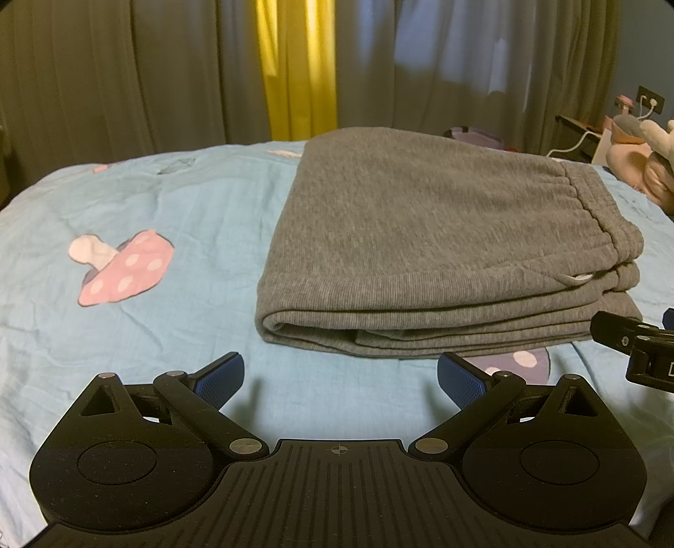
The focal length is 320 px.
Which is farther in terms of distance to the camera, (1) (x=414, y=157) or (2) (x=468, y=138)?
(2) (x=468, y=138)

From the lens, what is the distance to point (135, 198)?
0.335 m

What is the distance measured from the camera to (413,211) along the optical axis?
252 millimetres

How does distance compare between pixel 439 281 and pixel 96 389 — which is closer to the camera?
pixel 96 389

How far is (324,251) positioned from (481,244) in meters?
0.120

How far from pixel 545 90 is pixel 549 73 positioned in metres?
0.085

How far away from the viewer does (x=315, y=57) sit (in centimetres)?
88.3

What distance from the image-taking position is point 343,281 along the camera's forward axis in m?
0.183

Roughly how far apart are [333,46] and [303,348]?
1.040 metres

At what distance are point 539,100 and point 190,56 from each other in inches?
55.04

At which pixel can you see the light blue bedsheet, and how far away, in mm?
(139, 202), 324 mm

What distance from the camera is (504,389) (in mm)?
75

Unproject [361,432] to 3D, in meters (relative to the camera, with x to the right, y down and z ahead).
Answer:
(0.014, 0.087, 0.160)

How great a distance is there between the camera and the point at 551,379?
17.8 centimetres

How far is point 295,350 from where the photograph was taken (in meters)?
0.197

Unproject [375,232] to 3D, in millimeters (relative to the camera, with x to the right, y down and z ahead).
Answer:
(28, -32, 223)

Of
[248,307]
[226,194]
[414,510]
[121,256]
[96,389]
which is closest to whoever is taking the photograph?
[414,510]

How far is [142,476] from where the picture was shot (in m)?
0.044
